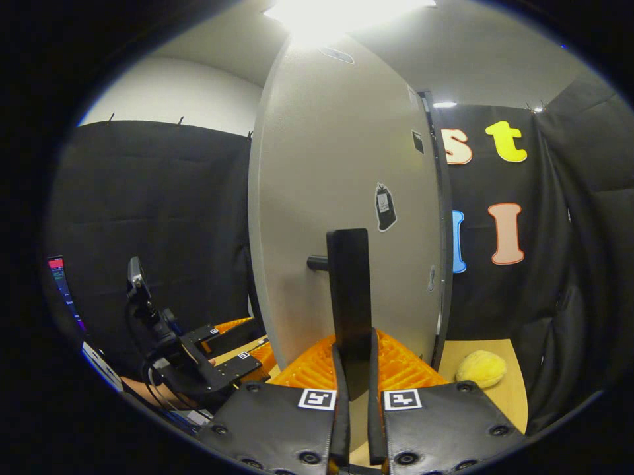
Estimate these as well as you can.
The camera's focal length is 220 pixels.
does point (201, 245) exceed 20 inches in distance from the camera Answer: Yes
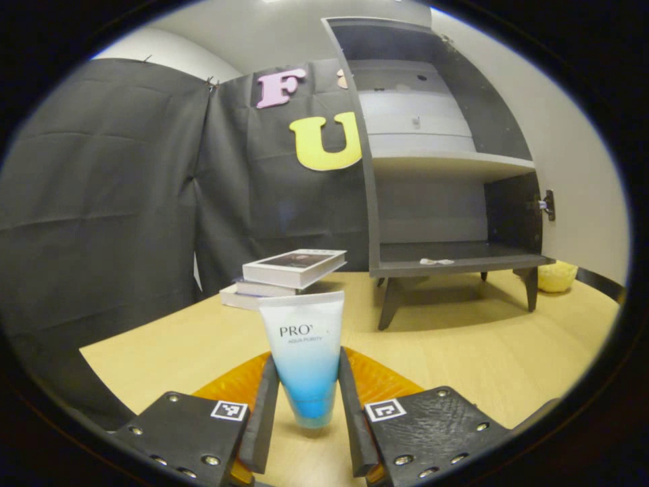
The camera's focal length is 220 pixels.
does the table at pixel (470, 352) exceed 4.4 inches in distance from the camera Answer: Yes
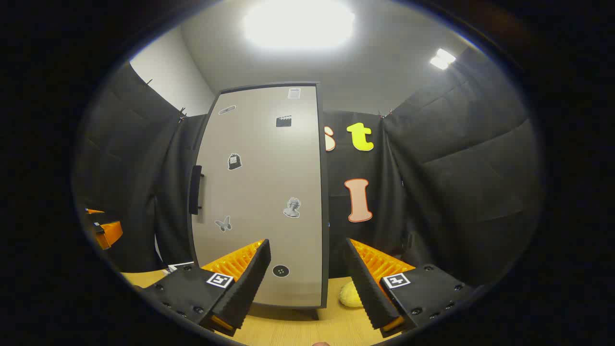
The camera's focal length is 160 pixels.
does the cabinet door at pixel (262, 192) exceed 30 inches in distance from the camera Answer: No
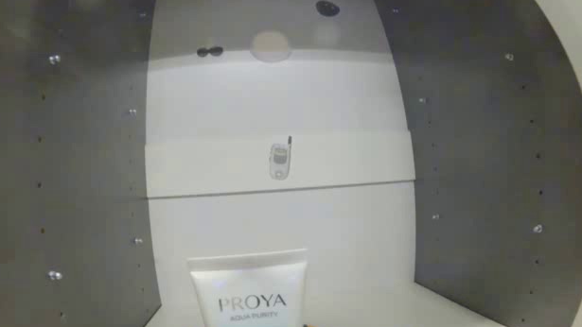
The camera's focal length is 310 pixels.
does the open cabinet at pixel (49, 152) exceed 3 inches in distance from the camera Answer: Yes
